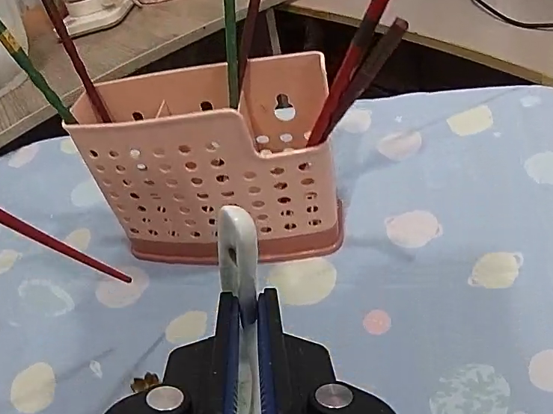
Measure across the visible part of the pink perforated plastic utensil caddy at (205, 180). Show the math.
Physical size ≈ 15.7 cm
Opposite edges: (191, 67), (216, 260)
Size in pixels = √((216 - 191)² + (260 - 67)²) = 195 px
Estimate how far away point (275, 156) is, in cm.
30.5
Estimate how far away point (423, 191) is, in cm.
38.3
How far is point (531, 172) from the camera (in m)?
0.356
